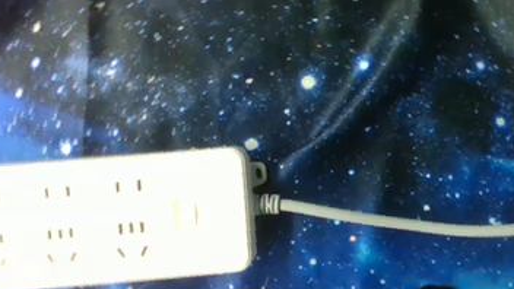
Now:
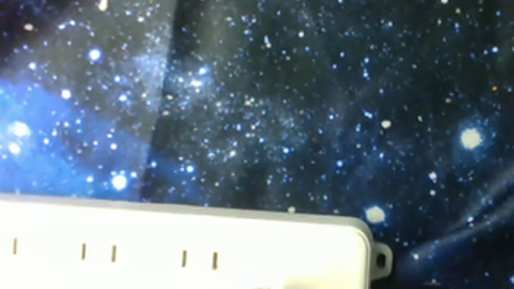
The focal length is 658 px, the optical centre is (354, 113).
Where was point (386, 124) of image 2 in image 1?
[249, 81]
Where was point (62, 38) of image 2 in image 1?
[10, 55]
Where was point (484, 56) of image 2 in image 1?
[308, 25]
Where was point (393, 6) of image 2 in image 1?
[241, 0]
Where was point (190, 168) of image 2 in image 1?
[115, 132]
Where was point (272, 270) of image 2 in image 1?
[178, 185]
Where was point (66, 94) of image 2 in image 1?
[19, 93]
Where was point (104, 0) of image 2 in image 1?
[36, 25]
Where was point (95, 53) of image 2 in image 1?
[36, 62]
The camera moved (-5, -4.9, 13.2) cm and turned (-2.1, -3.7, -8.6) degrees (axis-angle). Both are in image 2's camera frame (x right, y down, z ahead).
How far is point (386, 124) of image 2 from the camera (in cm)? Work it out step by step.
Match in image 1: (249, 81)
Lens distortion: small
Without the rotation = (249, 81) rotated by (2.1, 3.7, 8.6) degrees = (300, 45)
Disparity in x = 300 − 386 = -86 px
Pixels from centre = 300 − 354 = -54 px
Depth = (focal length × move right − pixels from centre × move ahead) / disparity = (658 × (-5) − (-54) × 13.2) / (-86) = (-3290 − (-712.8)) / (-86) = -2577.2 / (-86) = 30.0 cm
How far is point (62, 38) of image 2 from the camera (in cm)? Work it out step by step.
Match in image 1: (10, 55)
Lens distortion: small
Without the rotation = (10, 55) rotated by (2.1, 3.7, 8.6) degrees = (74, -14)
Disparity in y = -14 − 38 = -52 px
Pixels from centre = -14 − 113 = -127 px
Depth = (focal length × move down − pixels from centre × move ahead) / disparity = (658 × (-4.9) − (-127) × 13.2) / (-52) = (-3224.2 − (-1676.4)) / (-52) = -1547.8 / (-52) = 29.8 cm
